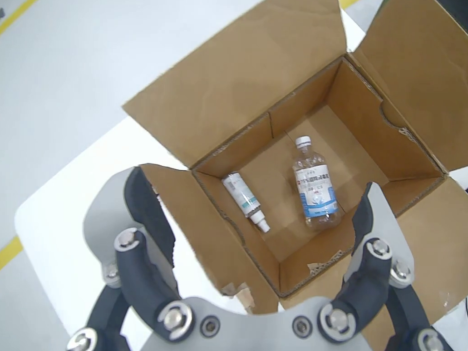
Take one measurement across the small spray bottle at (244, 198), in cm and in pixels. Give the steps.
True size ~ 13.7 cm
Endpoints: (228, 175), (267, 231)
Size in pixels = sqrt((267 - 228)**2 + (231 - 175)**2) = 68 px
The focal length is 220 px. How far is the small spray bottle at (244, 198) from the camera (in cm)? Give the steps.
Distance = focal length * true size / size in pixels = 220 * 13.7 / 68 = 44.3 cm
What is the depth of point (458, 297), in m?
0.242
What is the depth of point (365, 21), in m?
1.139
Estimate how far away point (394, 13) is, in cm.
24.3
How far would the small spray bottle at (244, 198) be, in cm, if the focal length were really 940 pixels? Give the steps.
Distance = focal length * true size / size in pixels = 940 * 13.7 / 68 = 189.4 cm
